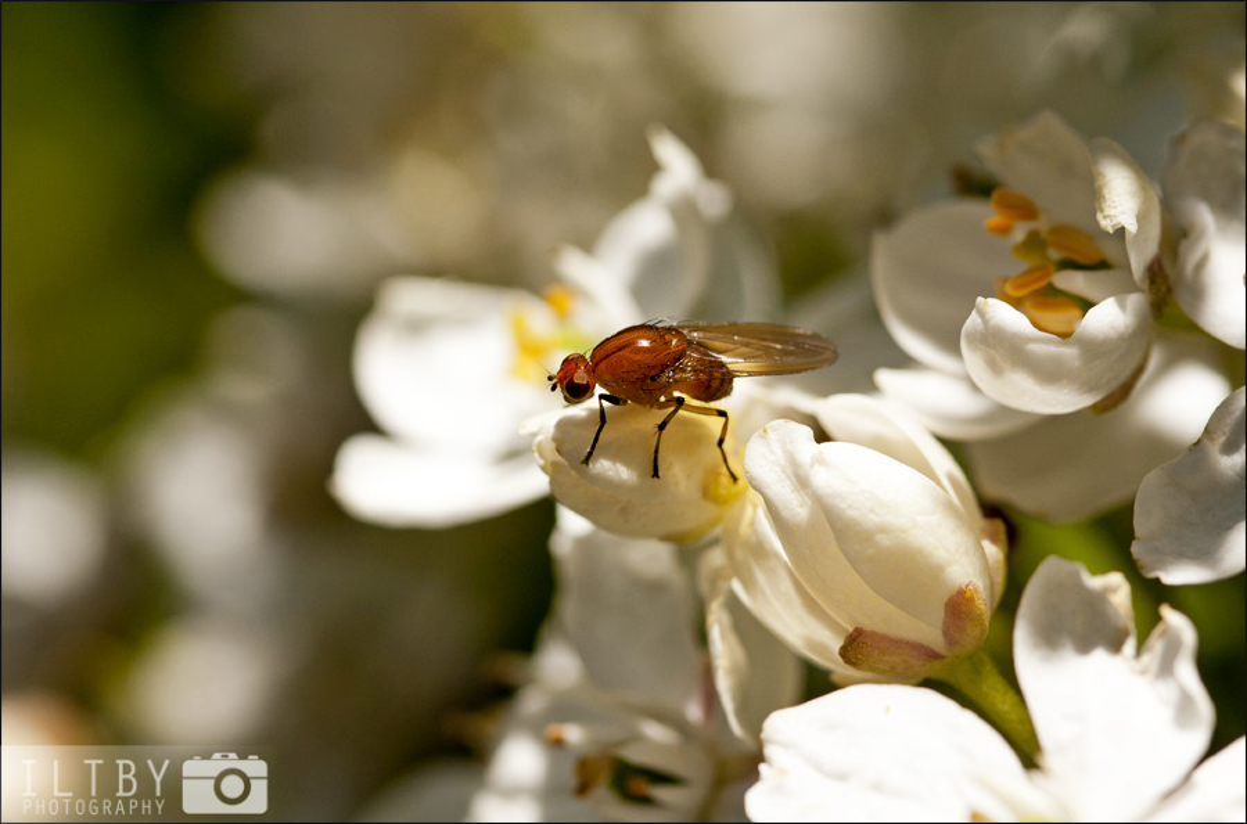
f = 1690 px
(1) Looking at this photo, would you say the fly is nearer to the camera than the white flower at (510, 346)? Return a boolean.
Solution: True
(2) I need to know which is nearer the camera, the green stem or point (412, 648).
Solution: green stem
(3) For this image, determine the depth of point (252, 496). I need it in centimeters. Number only.
Solution: 8.8
(4) From the camera's point of view, is point (40, 90) or the white petal at (1104, 441) farther away?
Solution: point (40, 90)
(5) Tell me the distance from the viewpoint to point (330, 536). I need it in centimeters. Number only.
Solution: 8.9
(6) Distance between the green stem at (991, 697) and the white petal at (1104, 441) please
I need it in centimeters. Number only.
Solution: 1.0
(7) I need the actual distance from the white flower at (510, 346) to the fly at (685, 369), not the on-screen one. I need it in centimeters. Number only.
Solution: 2.3
